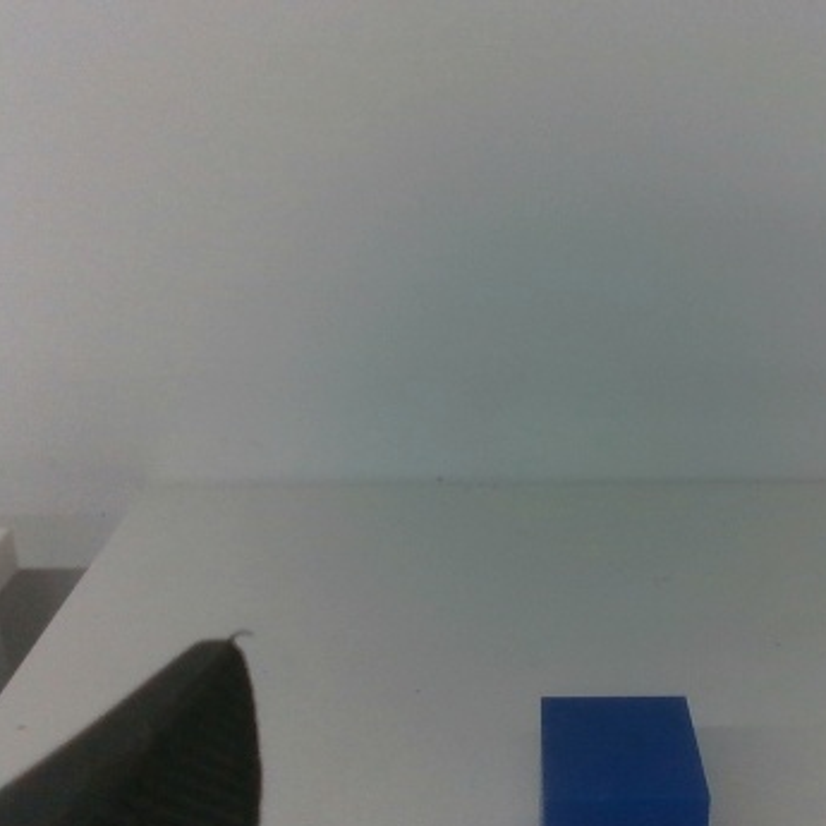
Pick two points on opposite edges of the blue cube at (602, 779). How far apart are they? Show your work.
Physical size: about 4.9 cm
Opposite edges: (544, 779), (705, 779)
Apparent size = 705 - 544 = 161 px
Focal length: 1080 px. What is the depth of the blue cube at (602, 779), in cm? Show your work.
Depth = focal length * physical size / apparent size = 1080 * 4.9 / 161 = 32.9 cm
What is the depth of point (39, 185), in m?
0.579
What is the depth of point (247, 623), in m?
0.507
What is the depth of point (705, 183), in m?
0.583
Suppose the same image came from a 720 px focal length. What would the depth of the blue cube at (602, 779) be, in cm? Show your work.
Depth = focal length * physical size / apparent size = 720 * 4.9 / 161 = 21.9 cm
